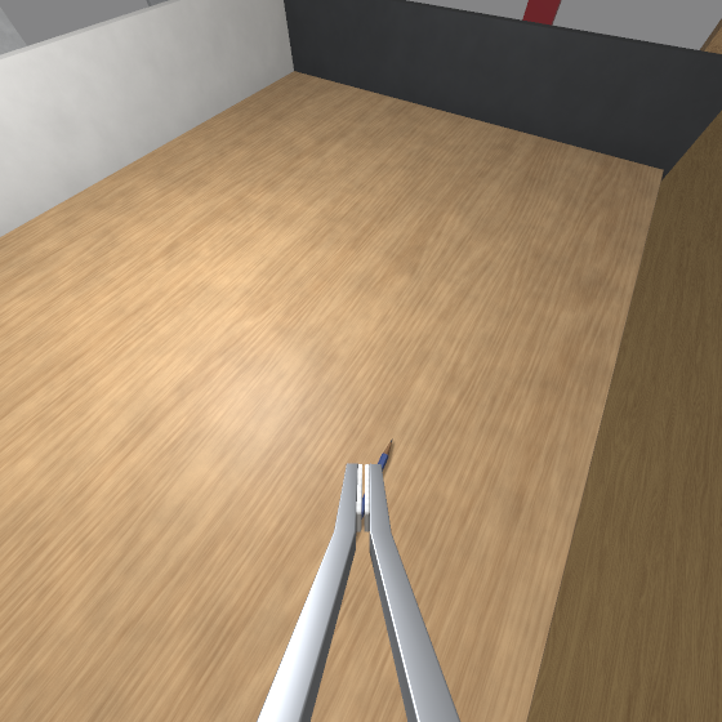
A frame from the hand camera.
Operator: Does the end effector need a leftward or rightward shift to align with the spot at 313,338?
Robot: left
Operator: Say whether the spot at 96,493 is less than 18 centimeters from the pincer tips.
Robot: No.
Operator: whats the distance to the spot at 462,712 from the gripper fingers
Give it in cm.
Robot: 31.3
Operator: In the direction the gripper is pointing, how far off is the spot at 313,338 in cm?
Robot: 33.2
